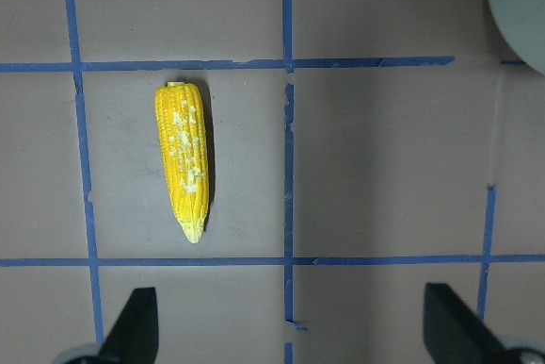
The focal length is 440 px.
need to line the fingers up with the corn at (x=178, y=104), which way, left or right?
Left
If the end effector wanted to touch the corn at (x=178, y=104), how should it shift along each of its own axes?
9.2 centimeters to the left; 6.0 centimeters up; 30.0 centimeters forward
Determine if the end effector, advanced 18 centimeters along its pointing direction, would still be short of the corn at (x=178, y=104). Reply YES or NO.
YES
